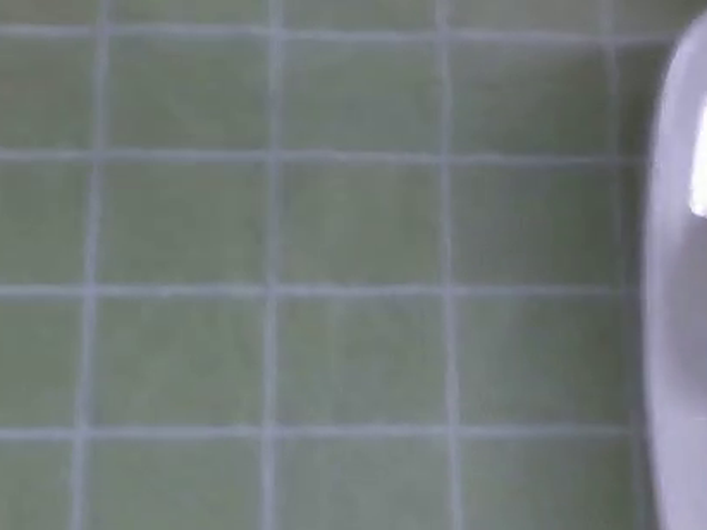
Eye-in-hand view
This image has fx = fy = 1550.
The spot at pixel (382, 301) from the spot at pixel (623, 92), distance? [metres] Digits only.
0.096
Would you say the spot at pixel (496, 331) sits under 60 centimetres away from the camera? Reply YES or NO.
YES
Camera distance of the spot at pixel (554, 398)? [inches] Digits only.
16.1
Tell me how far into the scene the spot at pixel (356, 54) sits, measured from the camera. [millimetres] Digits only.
442
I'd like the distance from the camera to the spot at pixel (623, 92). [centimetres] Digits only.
44.6
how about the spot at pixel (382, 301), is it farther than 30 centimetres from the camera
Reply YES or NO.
YES
